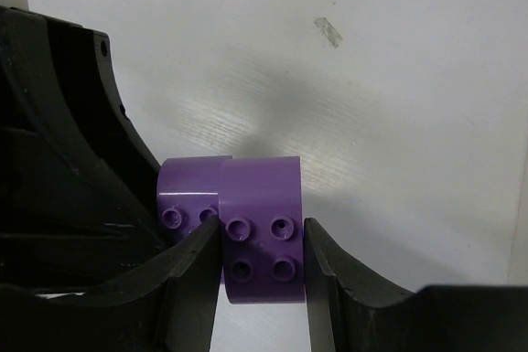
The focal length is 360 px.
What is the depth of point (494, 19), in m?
0.265
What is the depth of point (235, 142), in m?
0.309
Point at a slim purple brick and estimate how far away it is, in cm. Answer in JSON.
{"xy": [260, 190], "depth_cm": 13.7}
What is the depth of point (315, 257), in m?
0.101
